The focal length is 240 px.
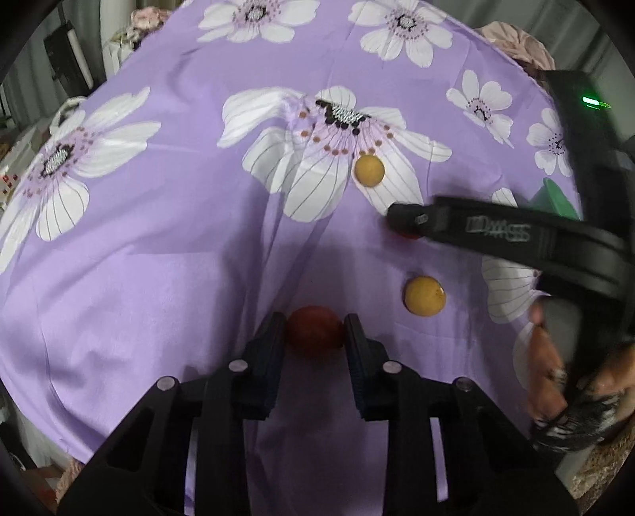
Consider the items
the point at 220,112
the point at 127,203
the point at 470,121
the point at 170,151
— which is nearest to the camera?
the point at 127,203

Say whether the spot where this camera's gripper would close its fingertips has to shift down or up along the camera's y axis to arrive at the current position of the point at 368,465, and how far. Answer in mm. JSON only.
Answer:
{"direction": "down", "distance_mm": 77}

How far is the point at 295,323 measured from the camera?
11.0 cm

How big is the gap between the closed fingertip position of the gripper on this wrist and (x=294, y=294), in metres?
0.021

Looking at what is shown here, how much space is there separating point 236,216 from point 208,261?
0.094 feet

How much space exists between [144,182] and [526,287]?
34.4 cm

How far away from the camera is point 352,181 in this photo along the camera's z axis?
0.192 metres

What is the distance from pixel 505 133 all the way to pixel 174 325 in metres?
0.776

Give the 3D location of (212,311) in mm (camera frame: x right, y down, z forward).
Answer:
(-44, 21, 93)

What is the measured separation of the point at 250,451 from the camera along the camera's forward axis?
8.6 cm

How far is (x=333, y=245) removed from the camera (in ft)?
0.520

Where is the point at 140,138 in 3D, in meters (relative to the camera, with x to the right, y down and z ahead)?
(-0.165, -0.112, 0.159)

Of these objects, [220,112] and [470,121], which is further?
[470,121]

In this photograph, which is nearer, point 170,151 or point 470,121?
point 170,151

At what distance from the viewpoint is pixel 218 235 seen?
11.0 cm

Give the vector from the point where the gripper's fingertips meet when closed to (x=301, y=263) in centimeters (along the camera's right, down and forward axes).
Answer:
(-1.0, -3.3, 1.3)

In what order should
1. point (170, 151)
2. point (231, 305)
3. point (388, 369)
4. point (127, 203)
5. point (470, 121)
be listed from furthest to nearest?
point (470, 121) → point (170, 151) → point (127, 203) → point (231, 305) → point (388, 369)

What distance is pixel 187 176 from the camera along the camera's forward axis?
0.504ft

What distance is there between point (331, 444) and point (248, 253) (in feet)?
0.352

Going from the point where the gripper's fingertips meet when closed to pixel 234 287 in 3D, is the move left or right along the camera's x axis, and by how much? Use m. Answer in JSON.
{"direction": "left", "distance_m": 0.036}

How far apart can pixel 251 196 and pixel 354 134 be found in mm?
125

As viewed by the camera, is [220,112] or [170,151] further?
[220,112]

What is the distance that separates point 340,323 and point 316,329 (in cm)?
1.4

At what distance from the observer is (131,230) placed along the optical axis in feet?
0.401

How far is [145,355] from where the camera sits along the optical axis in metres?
0.092

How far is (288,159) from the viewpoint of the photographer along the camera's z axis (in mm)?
160

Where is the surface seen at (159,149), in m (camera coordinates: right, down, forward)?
(-0.135, -0.094, 0.160)
